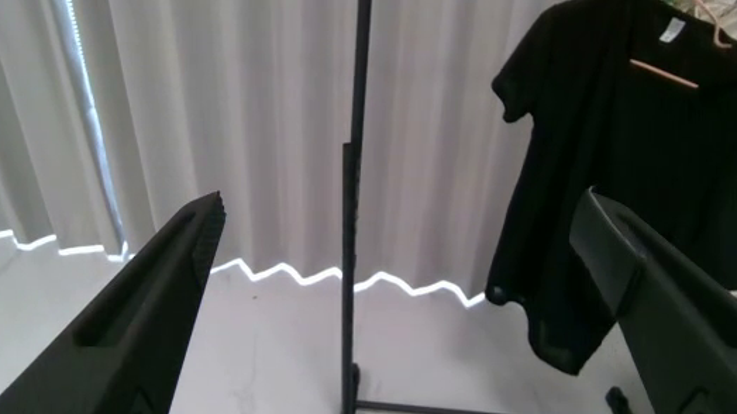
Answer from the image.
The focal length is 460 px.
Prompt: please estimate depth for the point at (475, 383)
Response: That's 1.254 meters.

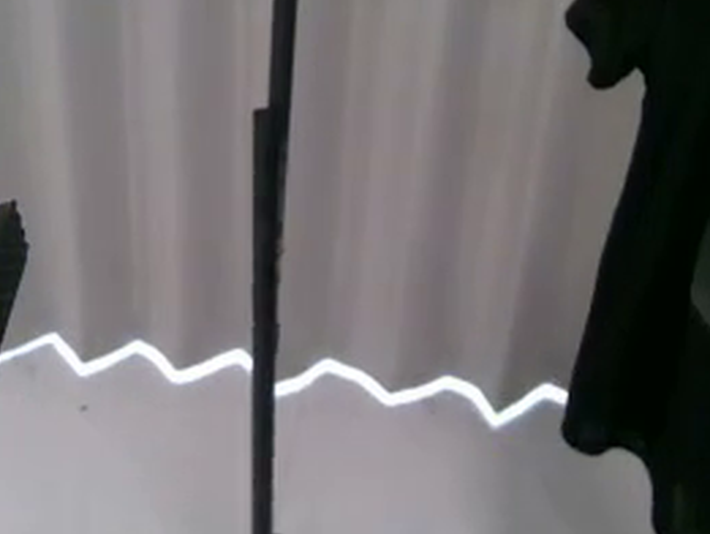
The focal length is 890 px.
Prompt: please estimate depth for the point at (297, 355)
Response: That's 1.595 meters.

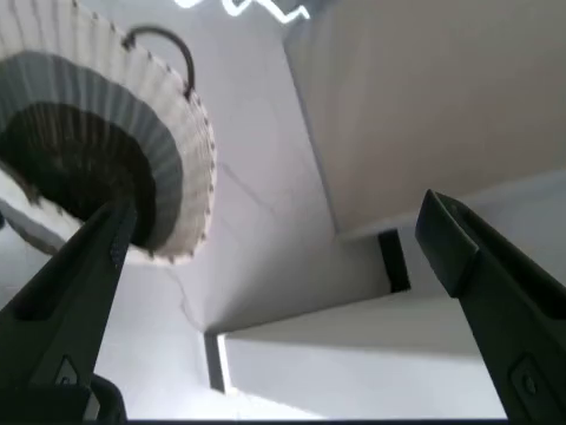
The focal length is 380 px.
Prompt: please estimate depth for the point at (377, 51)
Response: That's 1.232 meters.

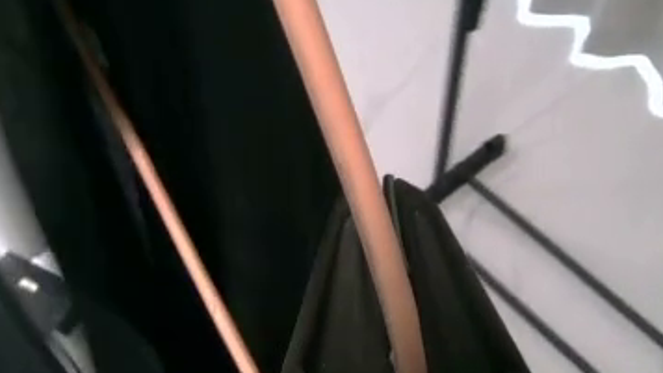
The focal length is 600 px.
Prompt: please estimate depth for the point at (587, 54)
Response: That's 1.424 meters.

